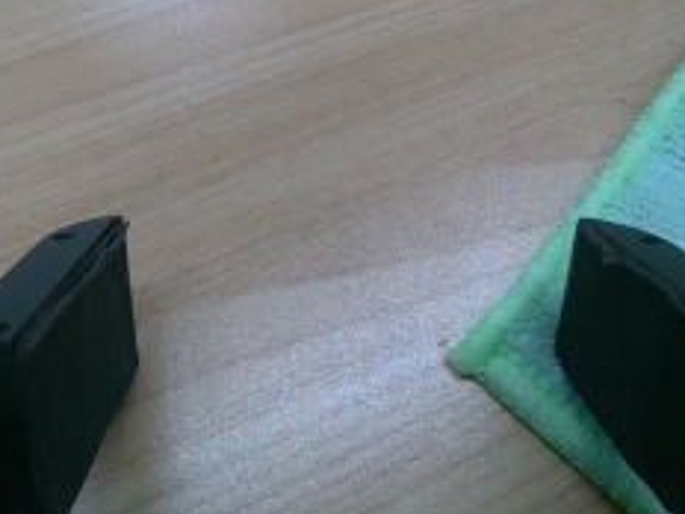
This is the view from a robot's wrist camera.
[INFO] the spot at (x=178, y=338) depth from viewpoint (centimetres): 10
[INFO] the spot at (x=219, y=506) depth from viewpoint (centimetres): 9
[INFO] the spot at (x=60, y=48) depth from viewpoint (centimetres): 13
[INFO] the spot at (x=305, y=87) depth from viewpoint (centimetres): 13
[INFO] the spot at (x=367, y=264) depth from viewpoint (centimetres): 11
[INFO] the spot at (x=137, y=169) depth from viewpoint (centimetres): 12
